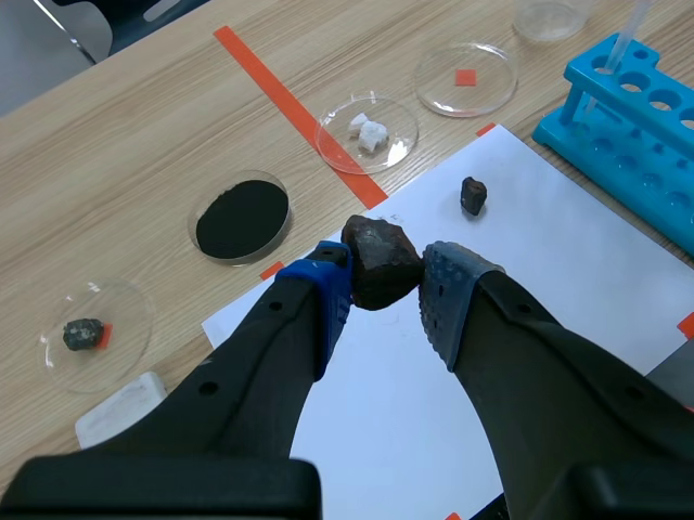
Please work out how wide the rough dark brown mineral seen at 388,265 is. Report lengths in inches. Reply in plain English.
Answer:
Roughly 0.8 inches.
Quick one: depth of the rough dark brown mineral seen at 388,265 in inches? Reply in plain English.
Answer:
Around 5.4 inches.
